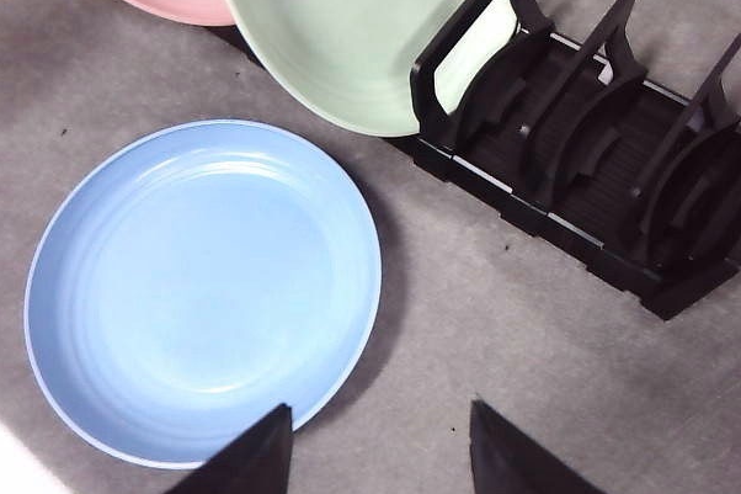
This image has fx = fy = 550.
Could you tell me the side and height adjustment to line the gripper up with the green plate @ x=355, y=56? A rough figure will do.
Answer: 1 centimetre to the left and 8 centimetres up.
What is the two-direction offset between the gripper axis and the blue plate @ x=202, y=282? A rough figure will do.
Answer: Shift 10 centimetres to the left and 4 centimetres down.
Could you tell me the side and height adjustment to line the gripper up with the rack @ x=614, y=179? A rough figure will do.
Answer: 13 centimetres to the right and 1 centimetre up.
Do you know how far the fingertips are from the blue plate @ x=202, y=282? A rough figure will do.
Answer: 23 centimetres.
